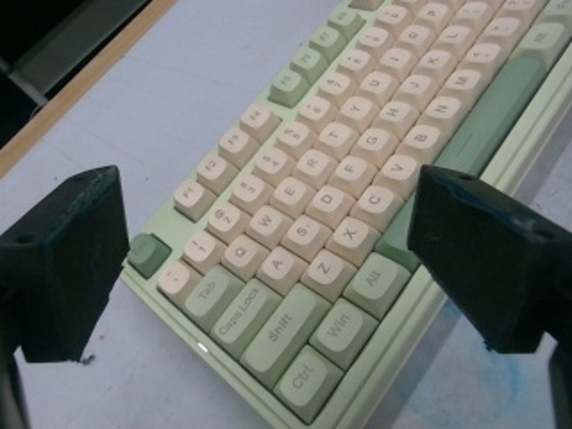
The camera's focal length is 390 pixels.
**Where along the depth axis is pixel [9, 276], counting from the camera? Give it in cm.**
6.5 centimeters

**Please report the distance between the lens and pixel [129, 211]. Give it in cm.**
26.5 centimeters

**depth of pixel [172, 145]
Give it in cm.**
28.7 centimeters

**Looking at this photo, what's the depth of pixel [379, 261]? Give it in cm.**
15.8 centimeters

**Depth reading at pixel [460, 410]? Give it in cm.**
15.0 centimeters

**Could you estimate how far pixel [274, 56] is from the camera? Give it in cm.**
30.4 centimeters

**I need to know if pixel [186, 401] is closer than 42 centimeters to the camera.**
yes

